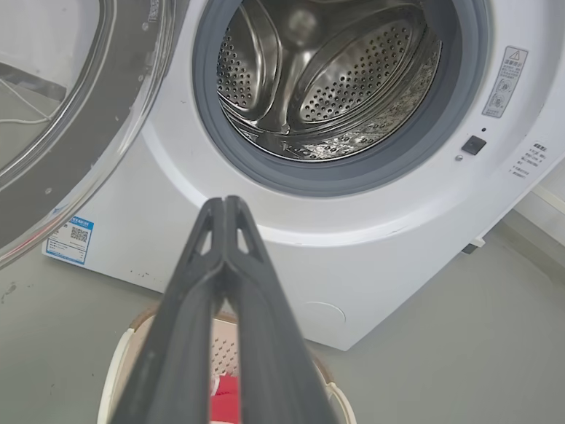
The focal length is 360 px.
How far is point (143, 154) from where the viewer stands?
18.18 inches

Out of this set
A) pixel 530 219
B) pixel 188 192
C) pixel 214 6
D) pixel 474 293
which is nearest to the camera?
pixel 214 6

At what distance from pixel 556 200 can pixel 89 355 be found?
6.700 feet

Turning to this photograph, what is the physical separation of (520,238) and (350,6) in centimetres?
149.5

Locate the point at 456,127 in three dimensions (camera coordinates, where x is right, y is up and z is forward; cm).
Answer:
(21.9, 10.7, 48.1)

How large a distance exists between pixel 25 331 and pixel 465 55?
2.331ft

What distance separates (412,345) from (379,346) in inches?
4.21

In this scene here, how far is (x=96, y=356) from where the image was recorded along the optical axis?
1.759 ft

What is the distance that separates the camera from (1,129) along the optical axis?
239mm

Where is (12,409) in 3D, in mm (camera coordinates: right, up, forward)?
(-359, -266, 440)

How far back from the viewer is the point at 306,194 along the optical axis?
535mm

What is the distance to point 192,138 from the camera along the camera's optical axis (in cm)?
47.3

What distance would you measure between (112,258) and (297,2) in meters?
0.611

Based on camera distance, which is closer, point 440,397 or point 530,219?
point 440,397

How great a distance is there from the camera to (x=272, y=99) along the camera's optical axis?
32.61 inches

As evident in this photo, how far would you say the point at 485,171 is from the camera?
0.510m

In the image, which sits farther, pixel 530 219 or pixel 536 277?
pixel 530 219

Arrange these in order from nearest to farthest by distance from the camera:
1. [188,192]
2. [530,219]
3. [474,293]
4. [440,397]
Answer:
[188,192]
[440,397]
[474,293]
[530,219]

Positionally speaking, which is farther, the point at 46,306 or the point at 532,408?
the point at 532,408

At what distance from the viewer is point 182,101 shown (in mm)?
439

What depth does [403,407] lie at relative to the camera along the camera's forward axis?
30.15 inches

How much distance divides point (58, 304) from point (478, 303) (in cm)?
116.0

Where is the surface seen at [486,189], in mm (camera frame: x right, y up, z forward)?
(269, 31, 517)
